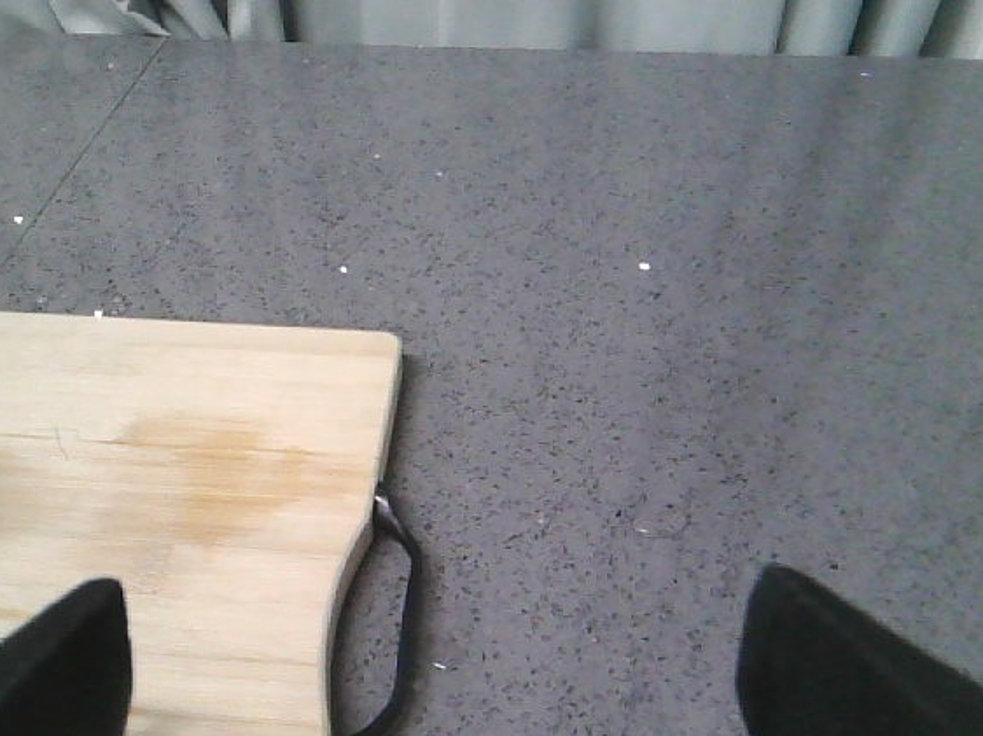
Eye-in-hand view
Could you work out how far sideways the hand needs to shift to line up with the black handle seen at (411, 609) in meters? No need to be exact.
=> 0.01 m left or so.
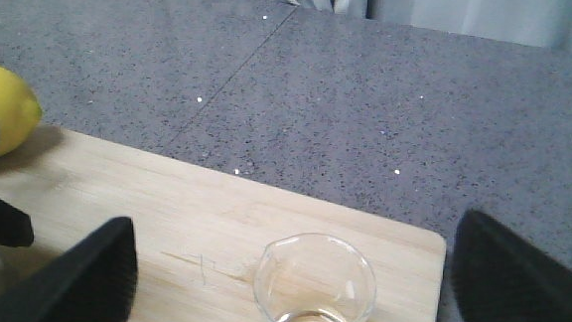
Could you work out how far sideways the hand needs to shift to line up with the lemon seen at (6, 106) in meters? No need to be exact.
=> 0.19 m left or so.
